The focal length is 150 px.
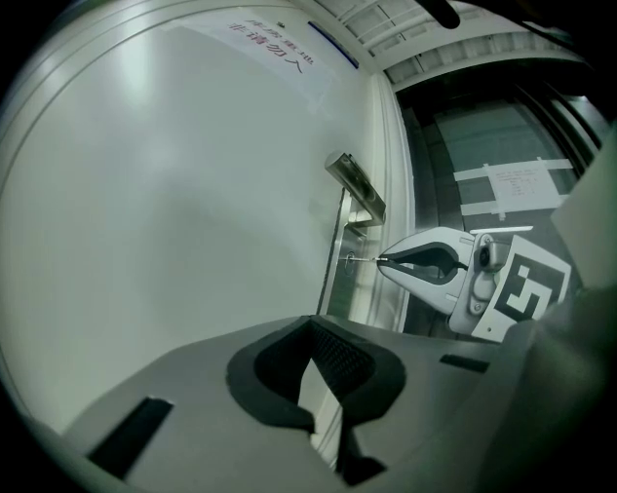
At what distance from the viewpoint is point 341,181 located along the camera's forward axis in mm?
149

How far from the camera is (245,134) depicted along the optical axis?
135 millimetres

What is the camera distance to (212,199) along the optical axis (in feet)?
0.389

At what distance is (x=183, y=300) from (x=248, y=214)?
0.330ft

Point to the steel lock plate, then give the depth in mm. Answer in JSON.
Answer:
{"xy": [335, 275], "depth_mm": 210}

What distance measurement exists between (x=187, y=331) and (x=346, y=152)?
0.354m

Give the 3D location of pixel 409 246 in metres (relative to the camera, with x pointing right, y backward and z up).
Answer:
(0.122, -0.156, -0.001)

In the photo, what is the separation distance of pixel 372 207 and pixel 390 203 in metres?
0.154

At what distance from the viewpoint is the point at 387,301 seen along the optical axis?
0.847ft

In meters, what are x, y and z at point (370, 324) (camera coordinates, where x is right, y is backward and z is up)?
(0.112, -0.234, -0.141)

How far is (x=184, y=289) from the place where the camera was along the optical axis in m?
0.103

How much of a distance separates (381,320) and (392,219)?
207mm

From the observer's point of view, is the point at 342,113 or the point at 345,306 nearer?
the point at 345,306

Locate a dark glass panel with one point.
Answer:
(494, 161)

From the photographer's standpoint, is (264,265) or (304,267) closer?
(264,265)

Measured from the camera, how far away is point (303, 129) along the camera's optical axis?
18.7 centimetres

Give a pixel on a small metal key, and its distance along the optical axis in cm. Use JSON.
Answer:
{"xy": [355, 258], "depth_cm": 23.7}

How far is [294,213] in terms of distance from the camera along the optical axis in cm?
17.7

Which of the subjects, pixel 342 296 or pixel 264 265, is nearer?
pixel 264 265

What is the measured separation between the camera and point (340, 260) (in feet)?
0.709
